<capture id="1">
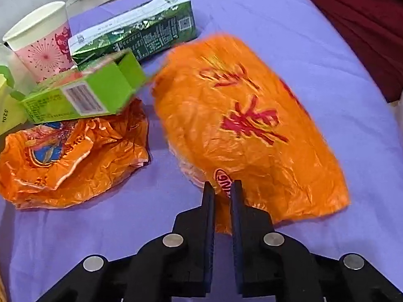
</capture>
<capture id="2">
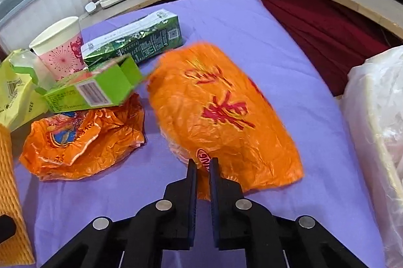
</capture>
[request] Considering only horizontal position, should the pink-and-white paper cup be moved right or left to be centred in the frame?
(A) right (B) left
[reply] A
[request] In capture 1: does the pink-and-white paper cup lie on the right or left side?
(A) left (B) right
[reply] A
